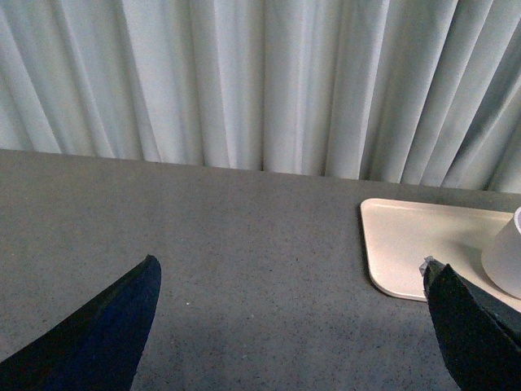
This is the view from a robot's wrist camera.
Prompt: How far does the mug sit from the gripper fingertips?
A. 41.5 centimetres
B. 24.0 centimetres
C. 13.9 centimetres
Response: A

